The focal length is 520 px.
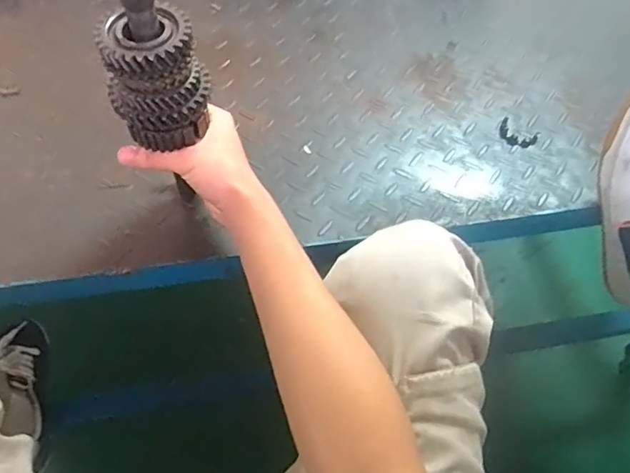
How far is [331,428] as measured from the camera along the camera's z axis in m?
0.358

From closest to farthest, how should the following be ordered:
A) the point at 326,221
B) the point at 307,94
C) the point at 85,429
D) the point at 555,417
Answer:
the point at 326,221 < the point at 307,94 < the point at 85,429 < the point at 555,417

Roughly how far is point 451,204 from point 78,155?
0.397 meters

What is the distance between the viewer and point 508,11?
0.735m

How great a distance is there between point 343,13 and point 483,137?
269 mm

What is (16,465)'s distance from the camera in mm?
411

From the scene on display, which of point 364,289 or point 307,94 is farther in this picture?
point 307,94

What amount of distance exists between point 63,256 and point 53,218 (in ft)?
0.160

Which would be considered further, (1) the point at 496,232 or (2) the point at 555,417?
(2) the point at 555,417

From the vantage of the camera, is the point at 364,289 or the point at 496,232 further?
the point at 496,232

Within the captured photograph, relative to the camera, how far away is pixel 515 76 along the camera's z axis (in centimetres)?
65.8

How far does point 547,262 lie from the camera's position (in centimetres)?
125.9

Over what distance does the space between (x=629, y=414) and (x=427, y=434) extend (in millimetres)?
921

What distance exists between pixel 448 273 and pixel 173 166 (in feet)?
0.781

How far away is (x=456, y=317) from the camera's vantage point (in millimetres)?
398

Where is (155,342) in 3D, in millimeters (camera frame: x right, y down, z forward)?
(-275, 183, 902)

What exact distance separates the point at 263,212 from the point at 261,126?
0.667 ft

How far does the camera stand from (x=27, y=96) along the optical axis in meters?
0.600

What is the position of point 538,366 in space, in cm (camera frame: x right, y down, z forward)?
(55.8, 32.6, 131.0)

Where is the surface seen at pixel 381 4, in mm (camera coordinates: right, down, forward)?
(92, -321, 726)

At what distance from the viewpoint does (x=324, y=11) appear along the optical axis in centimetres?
71.5

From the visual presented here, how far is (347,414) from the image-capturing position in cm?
35.4

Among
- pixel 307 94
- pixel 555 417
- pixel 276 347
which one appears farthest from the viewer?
pixel 555 417
